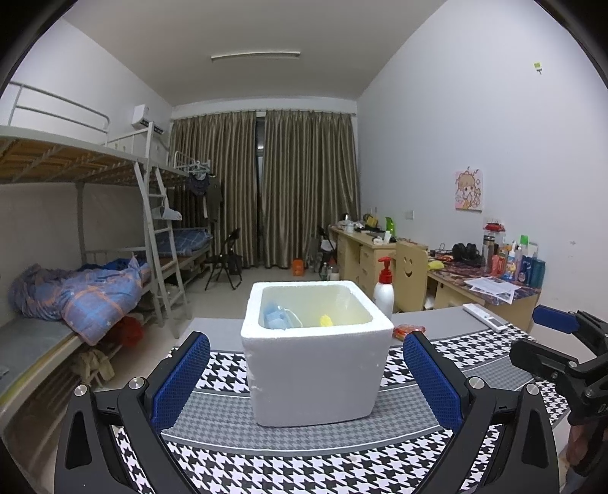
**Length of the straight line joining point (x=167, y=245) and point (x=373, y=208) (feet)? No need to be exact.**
10 ft.

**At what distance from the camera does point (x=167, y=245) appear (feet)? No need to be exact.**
9 ft.

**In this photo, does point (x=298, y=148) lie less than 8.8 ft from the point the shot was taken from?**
No.

